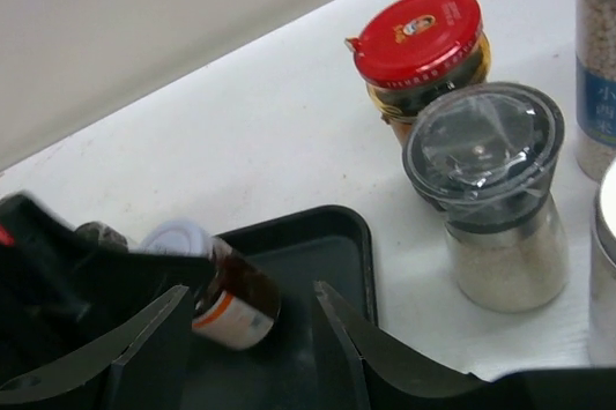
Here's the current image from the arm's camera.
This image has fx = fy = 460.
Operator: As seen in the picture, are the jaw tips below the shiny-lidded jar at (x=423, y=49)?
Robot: Yes.
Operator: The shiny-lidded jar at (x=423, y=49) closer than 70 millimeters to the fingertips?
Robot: No.
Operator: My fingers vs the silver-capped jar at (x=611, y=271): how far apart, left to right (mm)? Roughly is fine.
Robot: Right by 112 millimeters.
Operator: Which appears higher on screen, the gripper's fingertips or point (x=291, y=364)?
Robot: The gripper's fingertips.
